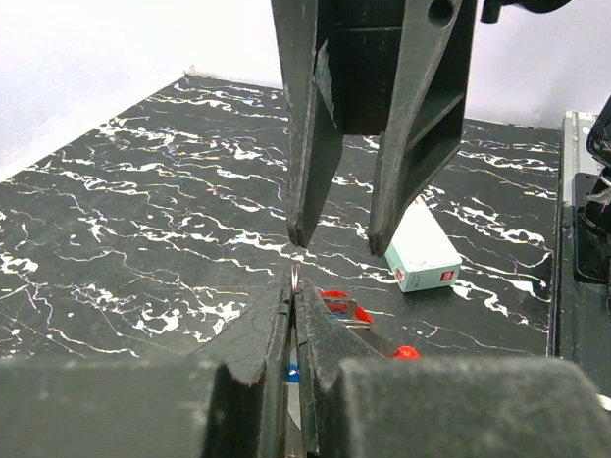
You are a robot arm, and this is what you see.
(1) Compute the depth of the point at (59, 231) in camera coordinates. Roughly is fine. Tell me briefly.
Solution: Around 500 millimeters.
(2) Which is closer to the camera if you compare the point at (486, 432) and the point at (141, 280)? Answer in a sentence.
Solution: The point at (486, 432) sits closer.
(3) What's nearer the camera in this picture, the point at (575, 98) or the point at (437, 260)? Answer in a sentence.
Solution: That's the point at (437, 260).
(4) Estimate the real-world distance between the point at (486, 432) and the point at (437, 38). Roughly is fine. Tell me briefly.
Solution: 133 millimeters or so.
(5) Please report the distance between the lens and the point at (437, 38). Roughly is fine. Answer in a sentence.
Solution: The depth is 135 millimeters.
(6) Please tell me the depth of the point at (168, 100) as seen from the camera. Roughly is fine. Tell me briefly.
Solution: About 785 millimeters.
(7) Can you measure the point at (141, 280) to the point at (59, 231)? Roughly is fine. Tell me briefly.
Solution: Best guess: 150 millimeters.
